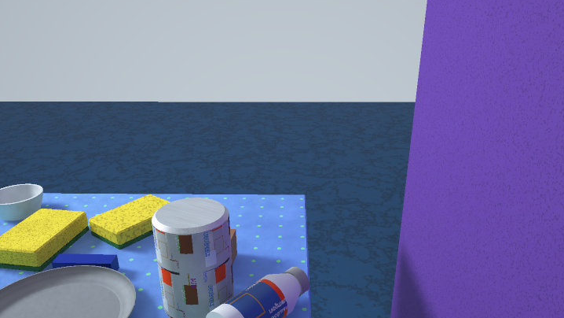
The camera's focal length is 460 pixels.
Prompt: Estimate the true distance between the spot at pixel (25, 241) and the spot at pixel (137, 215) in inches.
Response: 5.3

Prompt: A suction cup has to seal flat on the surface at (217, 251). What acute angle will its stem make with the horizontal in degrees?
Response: 0

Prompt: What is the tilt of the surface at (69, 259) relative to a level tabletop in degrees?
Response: 2

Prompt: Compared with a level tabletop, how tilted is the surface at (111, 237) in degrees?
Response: 89

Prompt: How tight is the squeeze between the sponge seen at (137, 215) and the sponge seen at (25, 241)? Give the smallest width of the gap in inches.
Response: 0.4

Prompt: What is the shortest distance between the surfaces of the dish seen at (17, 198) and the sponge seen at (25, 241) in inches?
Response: 1.4

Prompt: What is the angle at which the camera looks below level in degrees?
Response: 20

